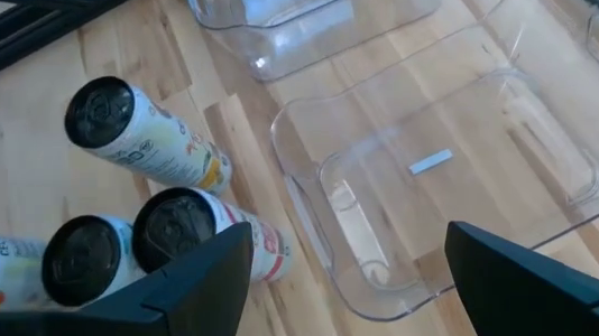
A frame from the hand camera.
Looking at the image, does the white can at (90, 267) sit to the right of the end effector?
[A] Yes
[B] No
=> [B] No
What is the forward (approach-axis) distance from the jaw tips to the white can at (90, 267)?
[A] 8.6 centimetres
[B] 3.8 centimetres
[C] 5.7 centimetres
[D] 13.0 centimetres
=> [A] 8.6 centimetres
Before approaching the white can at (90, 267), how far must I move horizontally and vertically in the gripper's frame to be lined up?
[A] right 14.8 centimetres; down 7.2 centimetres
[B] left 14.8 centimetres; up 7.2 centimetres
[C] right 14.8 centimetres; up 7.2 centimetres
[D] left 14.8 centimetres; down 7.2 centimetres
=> [D] left 14.8 centimetres; down 7.2 centimetres
